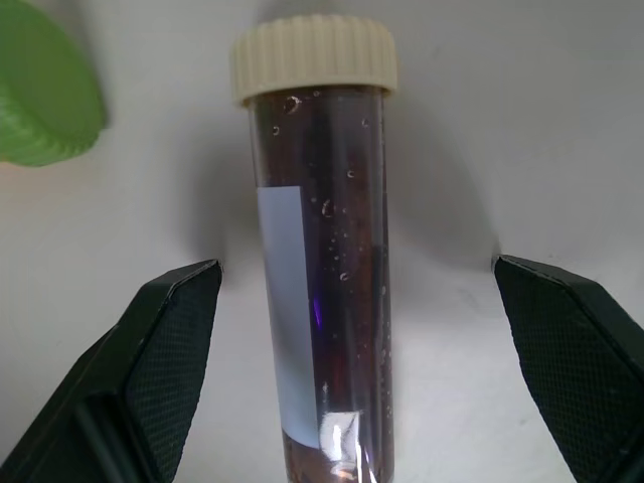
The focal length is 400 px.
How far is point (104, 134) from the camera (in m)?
0.10
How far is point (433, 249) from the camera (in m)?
0.10
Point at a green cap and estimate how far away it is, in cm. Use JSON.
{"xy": [40, 91], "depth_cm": 8.4}
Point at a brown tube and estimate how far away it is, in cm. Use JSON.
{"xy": [322, 282], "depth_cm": 8.1}
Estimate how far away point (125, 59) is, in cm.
10.1
